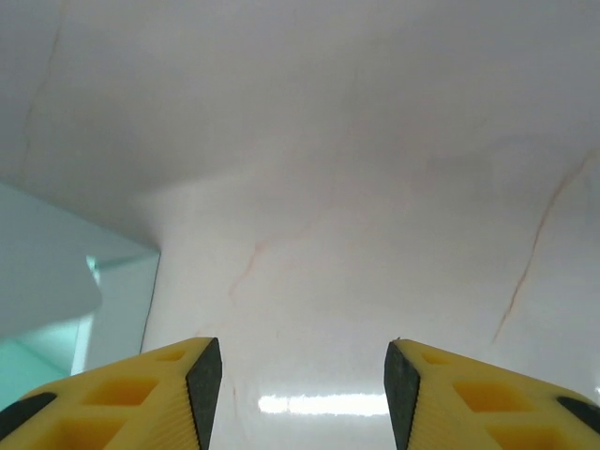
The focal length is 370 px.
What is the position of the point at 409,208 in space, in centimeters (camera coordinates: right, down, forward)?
(4.3, -0.6, 14.3)

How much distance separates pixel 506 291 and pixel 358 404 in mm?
78

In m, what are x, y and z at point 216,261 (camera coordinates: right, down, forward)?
(-0.040, 0.017, 0.178)

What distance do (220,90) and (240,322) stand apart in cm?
10.9

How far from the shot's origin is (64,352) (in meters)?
0.224

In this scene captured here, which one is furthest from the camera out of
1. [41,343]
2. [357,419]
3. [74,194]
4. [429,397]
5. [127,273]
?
[41,343]

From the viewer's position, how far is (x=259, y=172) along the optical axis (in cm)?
16.5

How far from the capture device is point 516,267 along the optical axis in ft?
0.430

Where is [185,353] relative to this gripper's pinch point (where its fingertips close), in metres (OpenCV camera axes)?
(-0.026, -0.005, -0.013)

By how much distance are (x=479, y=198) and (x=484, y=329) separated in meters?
0.049

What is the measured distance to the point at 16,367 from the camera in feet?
0.781

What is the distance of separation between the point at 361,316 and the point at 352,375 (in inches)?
1.07

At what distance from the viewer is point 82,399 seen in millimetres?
62

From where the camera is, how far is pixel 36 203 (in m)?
0.216

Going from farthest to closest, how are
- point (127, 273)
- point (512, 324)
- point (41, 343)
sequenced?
point (41, 343) → point (127, 273) → point (512, 324)

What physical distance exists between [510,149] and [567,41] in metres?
0.037

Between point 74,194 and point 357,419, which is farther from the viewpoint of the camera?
point 74,194

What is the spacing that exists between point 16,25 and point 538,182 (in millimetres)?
280

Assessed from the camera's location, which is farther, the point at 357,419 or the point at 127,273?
the point at 127,273

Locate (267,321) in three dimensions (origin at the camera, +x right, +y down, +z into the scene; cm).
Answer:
(-1.4, 4.5, 17.1)

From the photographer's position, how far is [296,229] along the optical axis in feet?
0.529

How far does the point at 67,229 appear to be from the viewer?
0.199m

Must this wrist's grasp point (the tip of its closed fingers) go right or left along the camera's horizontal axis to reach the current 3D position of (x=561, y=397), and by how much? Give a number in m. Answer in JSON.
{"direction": "right", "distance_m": 0.044}

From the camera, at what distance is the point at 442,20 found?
0.132 m

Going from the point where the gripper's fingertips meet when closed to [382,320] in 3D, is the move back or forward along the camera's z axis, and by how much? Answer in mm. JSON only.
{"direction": "forward", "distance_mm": 57}

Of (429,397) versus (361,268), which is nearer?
(429,397)

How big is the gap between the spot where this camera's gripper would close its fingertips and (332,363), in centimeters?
7.4
